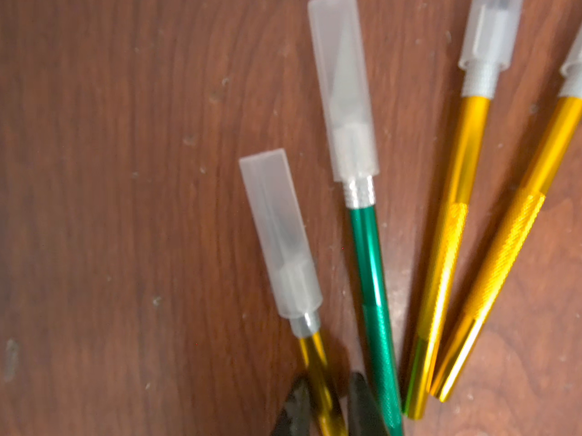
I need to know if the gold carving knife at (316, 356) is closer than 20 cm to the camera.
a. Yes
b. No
a
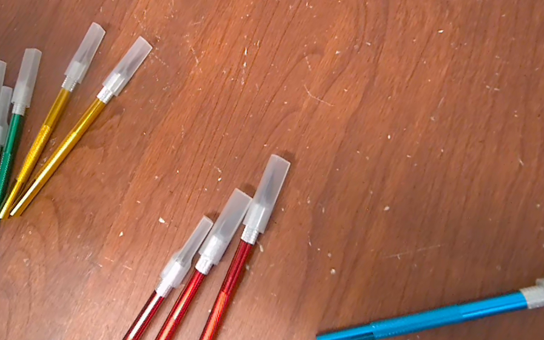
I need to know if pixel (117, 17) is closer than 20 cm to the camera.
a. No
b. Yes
a
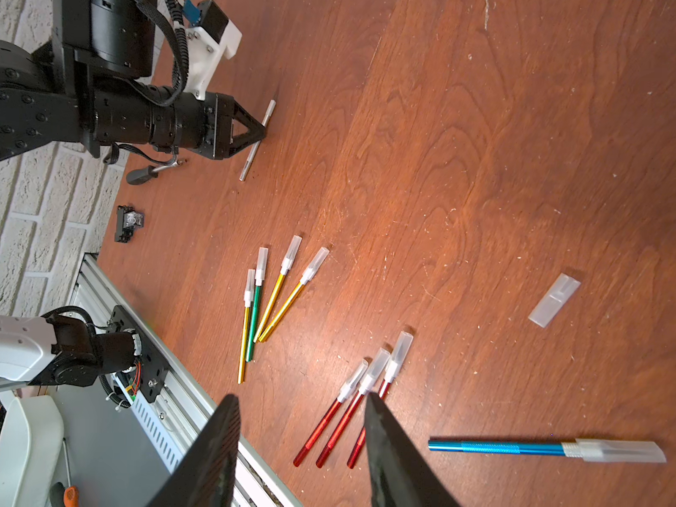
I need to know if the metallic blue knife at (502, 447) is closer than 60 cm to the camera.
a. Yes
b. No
a
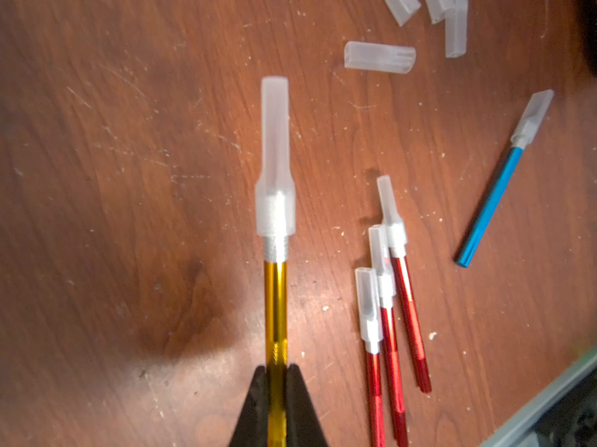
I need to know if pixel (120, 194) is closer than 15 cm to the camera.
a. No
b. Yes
b
